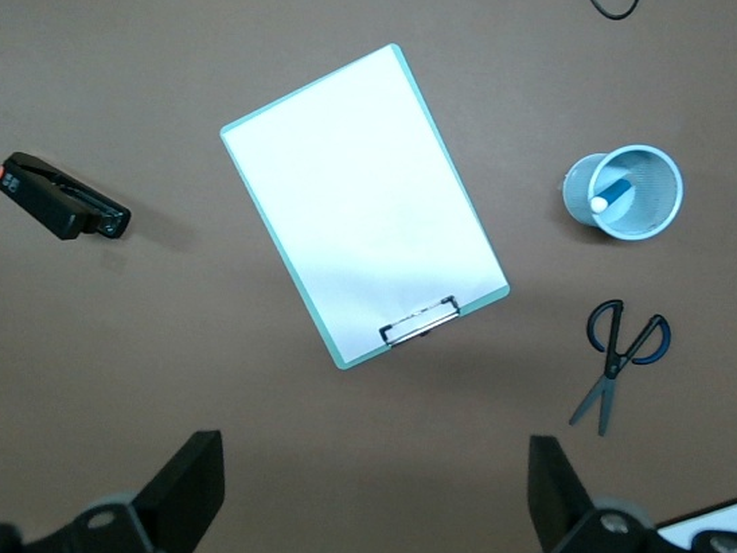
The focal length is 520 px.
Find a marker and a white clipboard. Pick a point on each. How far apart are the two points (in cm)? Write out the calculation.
Marker: pixel (601, 201), depth ≈ 47.2 cm
White clipboard: pixel (344, 164), depth ≈ 58.6 cm
Gap in the image plane ≈ 25.4 cm
Depth gap = 58.6 - 47.2 = 11.4 cm
Straight-line distance = sqrt(gap in the image plane^2 + depth gap^2) = sqrt(25.4^2 + 11.4^2) = 27.8 cm
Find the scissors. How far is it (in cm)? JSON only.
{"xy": [616, 362], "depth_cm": 60.5}
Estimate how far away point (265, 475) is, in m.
0.634
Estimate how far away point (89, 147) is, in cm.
59.0
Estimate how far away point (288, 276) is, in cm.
60.4
